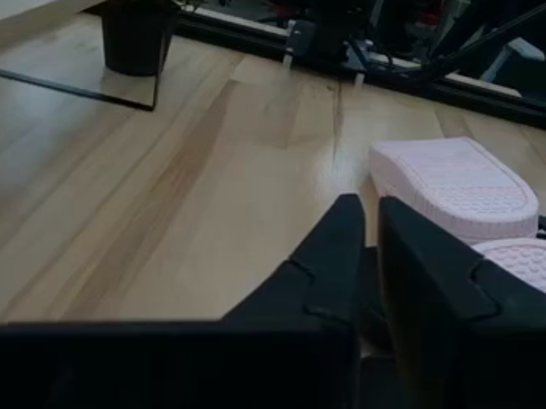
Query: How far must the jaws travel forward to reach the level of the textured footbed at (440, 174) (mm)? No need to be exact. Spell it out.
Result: two hundred thirty-three millimetres
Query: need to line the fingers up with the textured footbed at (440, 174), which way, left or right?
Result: right
